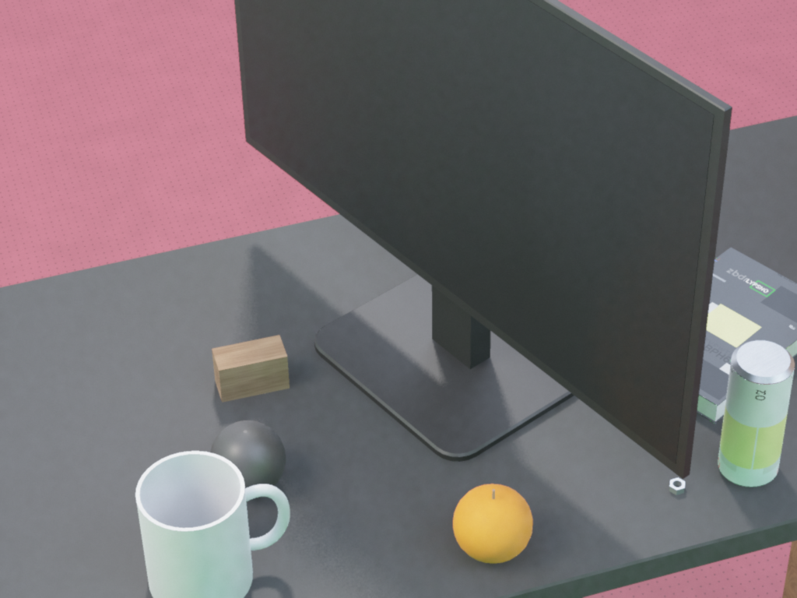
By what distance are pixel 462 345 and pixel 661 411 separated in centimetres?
28.1

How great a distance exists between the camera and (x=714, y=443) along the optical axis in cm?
182.1

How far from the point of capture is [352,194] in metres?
1.89

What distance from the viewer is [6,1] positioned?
3972 mm

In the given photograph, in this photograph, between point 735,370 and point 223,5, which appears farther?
point 223,5

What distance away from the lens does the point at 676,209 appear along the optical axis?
4.954 feet

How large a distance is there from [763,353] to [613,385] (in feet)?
0.45

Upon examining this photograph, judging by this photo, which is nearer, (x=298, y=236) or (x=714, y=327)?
(x=714, y=327)

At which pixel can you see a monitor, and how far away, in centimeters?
(501, 208), 170.0 centimeters

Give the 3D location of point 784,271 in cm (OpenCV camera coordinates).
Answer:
(38.1, -2.7, 199.7)

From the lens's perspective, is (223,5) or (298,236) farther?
(223,5)

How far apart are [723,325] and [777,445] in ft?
0.61

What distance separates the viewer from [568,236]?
1.64 metres

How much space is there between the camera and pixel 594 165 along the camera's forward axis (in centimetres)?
156.8

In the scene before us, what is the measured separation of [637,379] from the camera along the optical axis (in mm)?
1653

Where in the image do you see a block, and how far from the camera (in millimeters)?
[251, 368], 1853 millimeters

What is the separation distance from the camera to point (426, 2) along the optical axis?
1.65 metres

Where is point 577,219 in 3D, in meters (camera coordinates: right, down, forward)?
(0.144, -0.063, 1.618)

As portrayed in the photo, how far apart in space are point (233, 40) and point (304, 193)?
493mm
